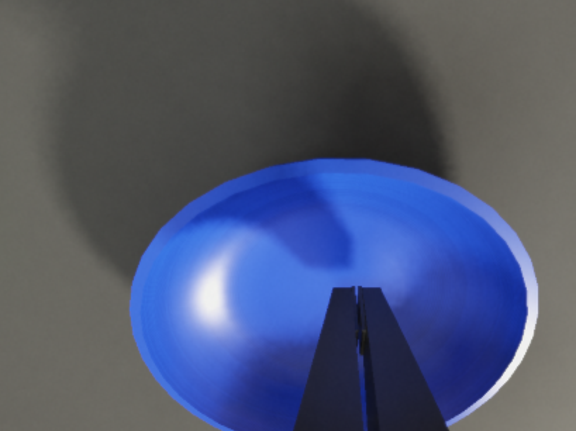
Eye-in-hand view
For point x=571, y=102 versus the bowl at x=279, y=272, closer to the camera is point x=571, y=102.
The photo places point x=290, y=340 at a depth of fourteen centimetres.
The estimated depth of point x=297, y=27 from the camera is ten centimetres.
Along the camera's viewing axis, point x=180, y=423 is eighteen centimetres out.
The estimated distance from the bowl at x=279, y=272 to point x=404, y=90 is six centimetres.
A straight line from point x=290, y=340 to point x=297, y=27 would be ten centimetres long.
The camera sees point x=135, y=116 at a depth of eleven centimetres.
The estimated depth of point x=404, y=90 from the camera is ten centimetres.
